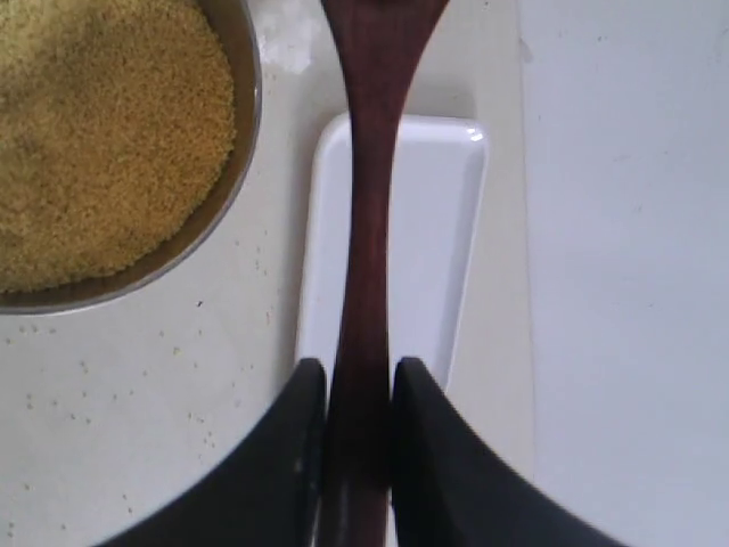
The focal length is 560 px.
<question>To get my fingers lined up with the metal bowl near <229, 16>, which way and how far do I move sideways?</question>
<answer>Left 0.046 meters</answer>
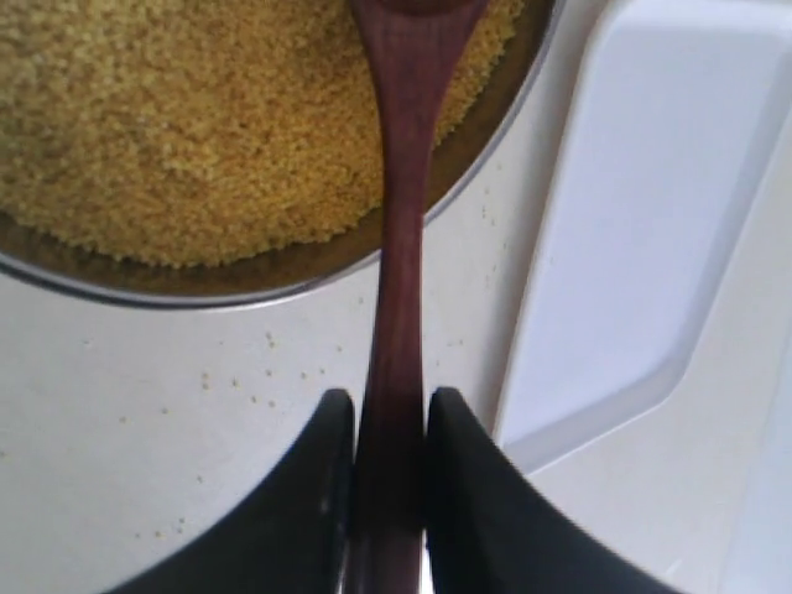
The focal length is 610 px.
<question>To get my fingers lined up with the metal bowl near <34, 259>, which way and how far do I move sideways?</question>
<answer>Left 0.057 meters</answer>
